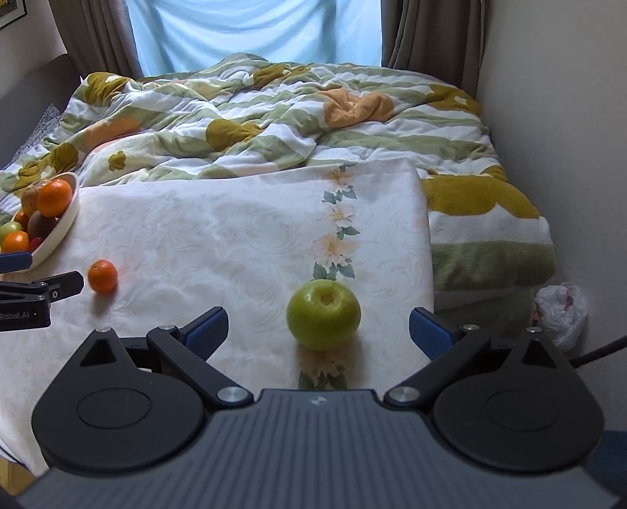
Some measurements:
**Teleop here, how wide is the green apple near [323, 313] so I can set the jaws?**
5 cm

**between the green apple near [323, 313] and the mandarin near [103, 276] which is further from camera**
The mandarin

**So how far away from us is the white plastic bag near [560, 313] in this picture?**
44 cm

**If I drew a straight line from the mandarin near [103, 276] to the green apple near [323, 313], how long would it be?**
22 cm

